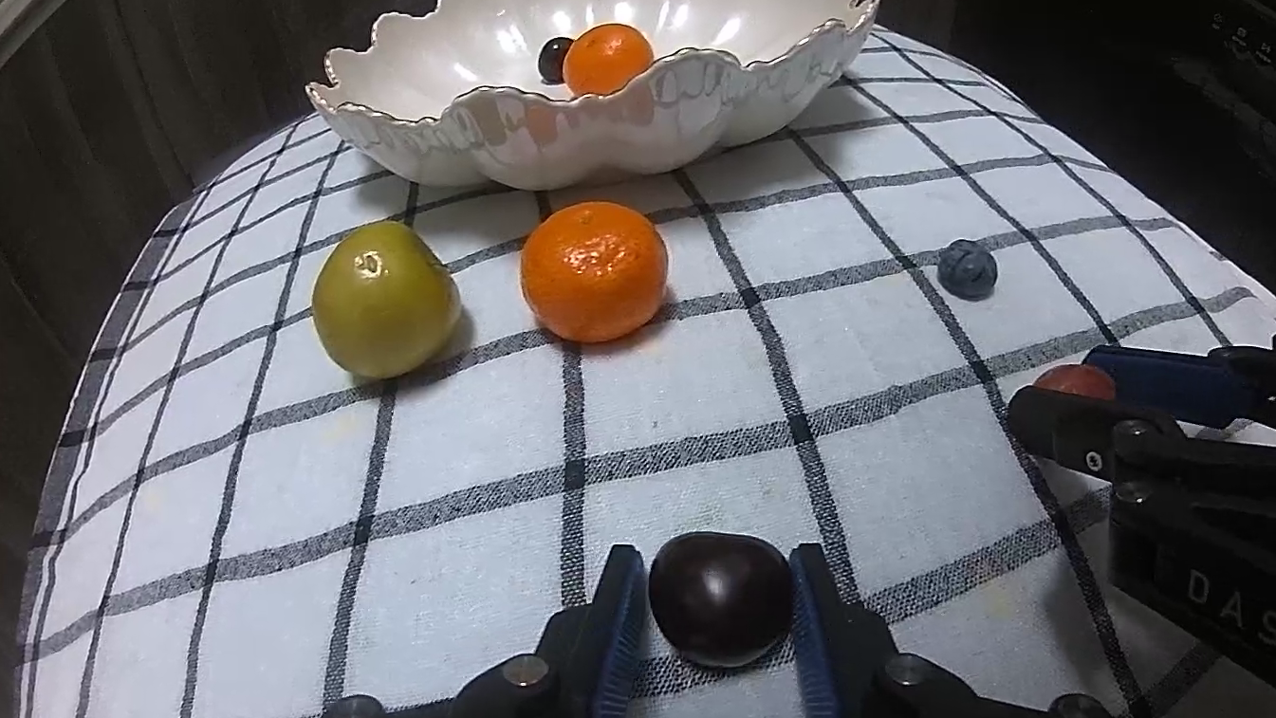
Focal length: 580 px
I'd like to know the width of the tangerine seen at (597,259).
Somewhere near 4.2 cm.
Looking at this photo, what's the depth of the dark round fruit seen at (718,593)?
Roughly 10.5 cm from the viewpoint.
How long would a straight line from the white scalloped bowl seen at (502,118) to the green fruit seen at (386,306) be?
~6.9 cm
